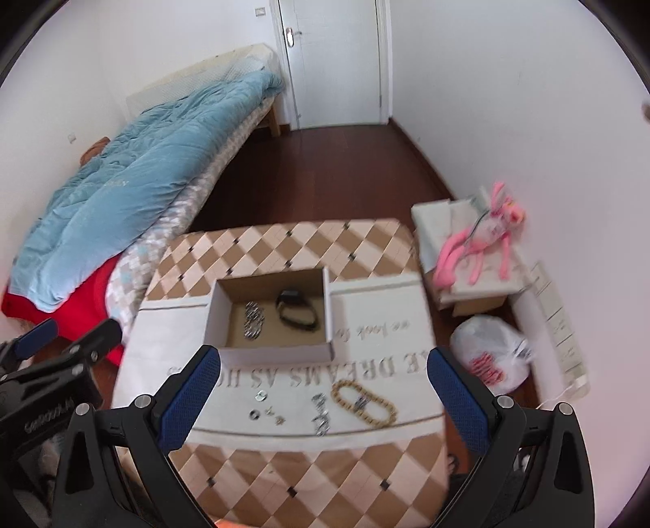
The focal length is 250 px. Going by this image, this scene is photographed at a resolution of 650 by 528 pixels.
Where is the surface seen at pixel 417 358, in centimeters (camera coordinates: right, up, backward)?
(14.0, -12.1, -33.8)

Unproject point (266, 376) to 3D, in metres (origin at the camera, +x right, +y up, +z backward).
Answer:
(-0.083, -0.148, -0.343)

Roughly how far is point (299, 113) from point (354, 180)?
3.782 feet

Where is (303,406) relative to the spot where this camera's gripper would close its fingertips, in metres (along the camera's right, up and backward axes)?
(-0.028, -0.143, -0.183)

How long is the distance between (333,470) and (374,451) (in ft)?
0.19

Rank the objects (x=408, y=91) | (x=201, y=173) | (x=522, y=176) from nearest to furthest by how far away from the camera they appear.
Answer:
(x=522, y=176)
(x=201, y=173)
(x=408, y=91)

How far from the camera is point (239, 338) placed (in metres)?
0.38

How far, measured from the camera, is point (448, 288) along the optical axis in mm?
678

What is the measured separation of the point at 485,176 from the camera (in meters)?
0.80

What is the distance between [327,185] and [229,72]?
4.574 ft

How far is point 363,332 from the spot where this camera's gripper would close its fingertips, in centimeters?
25.8

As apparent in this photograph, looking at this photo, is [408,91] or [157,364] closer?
[157,364]

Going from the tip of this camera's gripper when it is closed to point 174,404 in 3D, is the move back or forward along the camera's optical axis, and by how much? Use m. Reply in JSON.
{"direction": "back", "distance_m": 0.064}

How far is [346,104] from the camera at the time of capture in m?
1.91

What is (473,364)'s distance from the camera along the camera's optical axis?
595 millimetres

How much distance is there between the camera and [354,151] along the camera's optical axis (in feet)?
5.58

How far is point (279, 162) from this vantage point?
1.69 metres

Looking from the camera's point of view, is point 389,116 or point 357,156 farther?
point 389,116

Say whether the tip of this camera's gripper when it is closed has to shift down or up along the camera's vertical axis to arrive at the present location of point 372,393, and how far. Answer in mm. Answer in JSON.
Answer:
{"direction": "down", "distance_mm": 125}

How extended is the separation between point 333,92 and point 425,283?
192.8 cm

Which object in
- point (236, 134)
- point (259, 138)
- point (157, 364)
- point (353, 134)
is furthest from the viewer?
point (259, 138)

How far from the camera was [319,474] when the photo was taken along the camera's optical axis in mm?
250

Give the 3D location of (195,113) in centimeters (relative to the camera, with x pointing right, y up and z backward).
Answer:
(-76.8, 98.1, -113.3)

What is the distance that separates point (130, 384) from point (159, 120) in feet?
6.44

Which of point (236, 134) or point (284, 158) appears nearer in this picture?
point (236, 134)

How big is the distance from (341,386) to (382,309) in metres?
0.14

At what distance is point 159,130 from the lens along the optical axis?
1.08 metres
